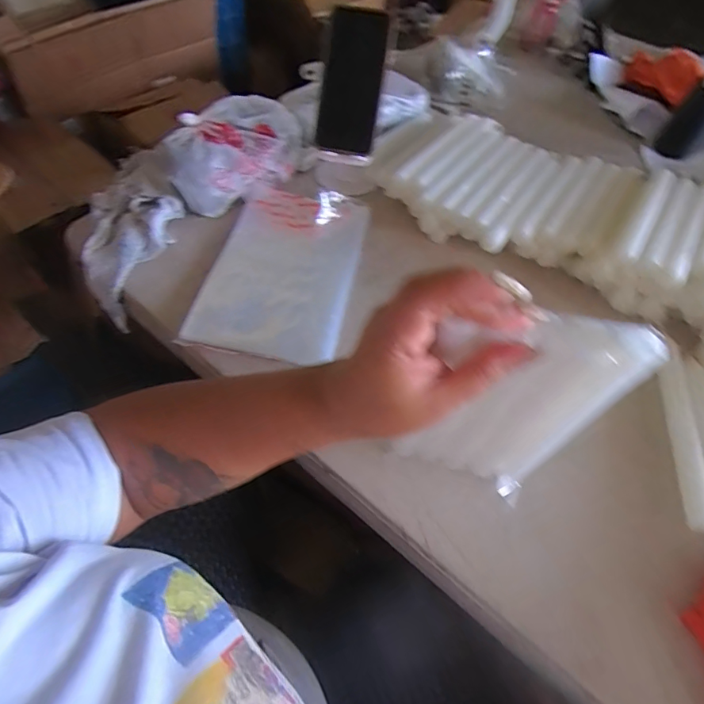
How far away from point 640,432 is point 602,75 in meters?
0.84

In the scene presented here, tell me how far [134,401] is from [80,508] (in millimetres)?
82

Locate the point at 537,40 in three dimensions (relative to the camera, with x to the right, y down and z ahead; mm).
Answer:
(416, -698, 1009)

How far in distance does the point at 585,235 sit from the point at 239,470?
1.522ft

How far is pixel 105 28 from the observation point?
1465 mm

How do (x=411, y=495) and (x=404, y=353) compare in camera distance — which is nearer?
(x=404, y=353)

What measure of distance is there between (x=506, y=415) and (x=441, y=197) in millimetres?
344

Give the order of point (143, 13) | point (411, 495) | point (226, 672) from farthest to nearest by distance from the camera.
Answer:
point (143, 13)
point (411, 495)
point (226, 672)

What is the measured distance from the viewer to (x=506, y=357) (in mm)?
232

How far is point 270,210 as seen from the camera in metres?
0.57

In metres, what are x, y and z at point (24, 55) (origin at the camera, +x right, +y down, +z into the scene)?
(-1.098, -0.997, 1.513)

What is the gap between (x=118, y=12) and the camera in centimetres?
143.9

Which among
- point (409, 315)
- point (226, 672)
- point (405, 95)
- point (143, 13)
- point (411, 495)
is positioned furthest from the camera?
point (143, 13)

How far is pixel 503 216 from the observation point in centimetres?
53.3

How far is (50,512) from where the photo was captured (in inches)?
10.26

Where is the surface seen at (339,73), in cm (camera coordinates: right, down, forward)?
(-1.5, -34.9, 56.4)

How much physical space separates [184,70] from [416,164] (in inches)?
62.31

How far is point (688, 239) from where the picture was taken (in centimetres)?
49.2

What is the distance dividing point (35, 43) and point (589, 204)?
184.9cm

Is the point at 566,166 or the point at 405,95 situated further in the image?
the point at 405,95

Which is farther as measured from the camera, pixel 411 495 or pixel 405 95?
pixel 405 95

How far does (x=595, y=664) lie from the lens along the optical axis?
0.33m

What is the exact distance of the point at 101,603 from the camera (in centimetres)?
22.7
